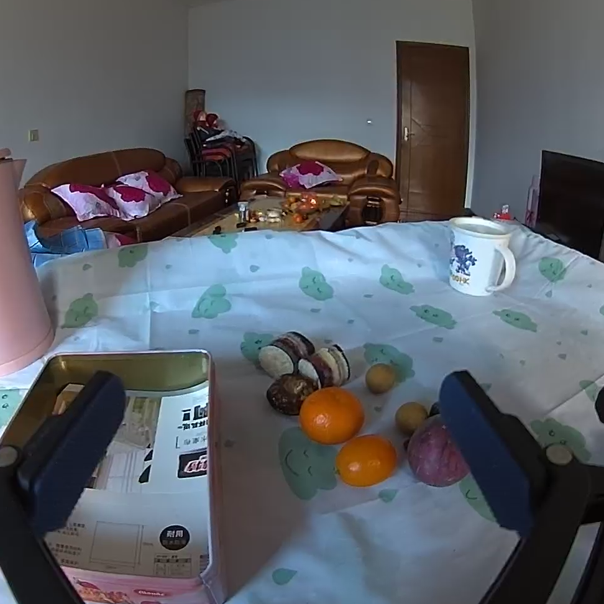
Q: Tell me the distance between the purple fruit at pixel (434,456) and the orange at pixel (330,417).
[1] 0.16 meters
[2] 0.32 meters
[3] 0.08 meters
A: [3]
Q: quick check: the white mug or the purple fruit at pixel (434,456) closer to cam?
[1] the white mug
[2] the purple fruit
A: [2]
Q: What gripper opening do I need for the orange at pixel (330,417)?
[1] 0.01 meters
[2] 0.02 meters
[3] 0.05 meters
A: [3]
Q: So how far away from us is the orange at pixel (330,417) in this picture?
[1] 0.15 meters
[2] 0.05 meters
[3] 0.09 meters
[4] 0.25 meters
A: [4]
